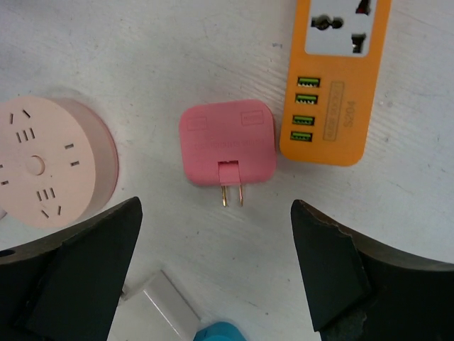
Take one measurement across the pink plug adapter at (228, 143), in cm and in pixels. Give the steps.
Physical span ≈ 5.6 cm
Edges: (224, 102), (232, 185)
Apparent span = √((232 − 224)² + (185 − 102)²) = 83 px
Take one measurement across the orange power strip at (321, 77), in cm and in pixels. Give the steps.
Physical span ≈ 4.8 cm
Edges: (288, 73), (376, 84)
Apparent span = √((376 − 288)² + (84 − 73)²) = 89 px
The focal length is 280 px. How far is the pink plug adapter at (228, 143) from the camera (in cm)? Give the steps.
Distance = focal length × physical span / apparent span = 280 × 5.6 / 83 = 18.9 cm
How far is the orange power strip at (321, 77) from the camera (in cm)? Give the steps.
Distance = focal length × physical span / apparent span = 280 × 4.8 / 89 = 15.1 cm
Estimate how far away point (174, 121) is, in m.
0.208
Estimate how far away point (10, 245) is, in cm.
26.0
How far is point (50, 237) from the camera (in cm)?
9.2
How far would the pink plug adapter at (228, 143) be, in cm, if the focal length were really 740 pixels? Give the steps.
Distance = focal length × physical span / apparent span = 740 × 5.6 / 83 = 49.9 cm
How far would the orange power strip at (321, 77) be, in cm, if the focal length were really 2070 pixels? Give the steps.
Distance = focal length × physical span / apparent span = 2070 × 4.8 / 89 = 111.6 cm
